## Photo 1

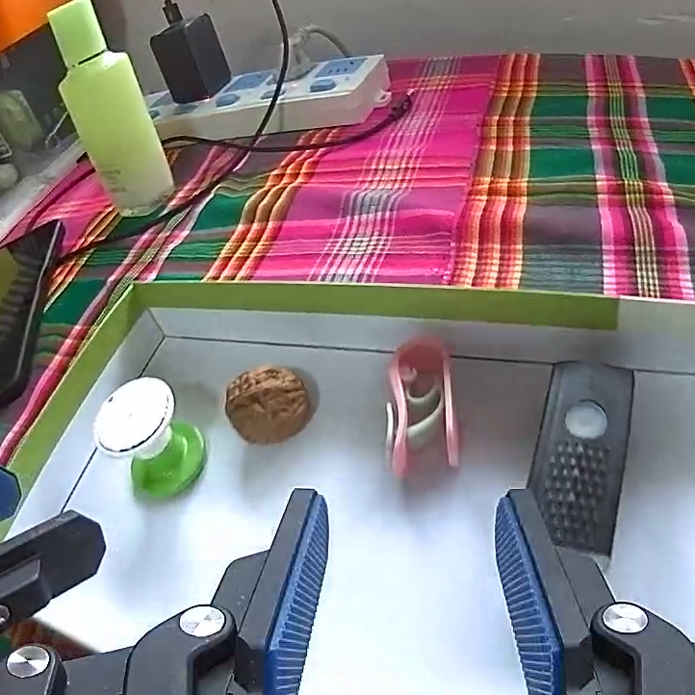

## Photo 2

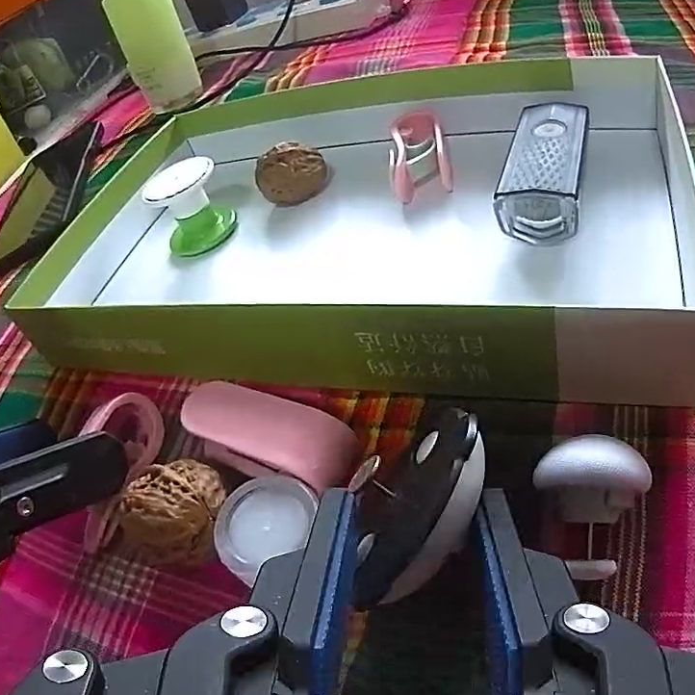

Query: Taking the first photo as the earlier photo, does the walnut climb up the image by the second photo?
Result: Yes
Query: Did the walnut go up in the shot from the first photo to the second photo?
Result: Yes
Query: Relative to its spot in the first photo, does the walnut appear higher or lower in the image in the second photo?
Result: Higher
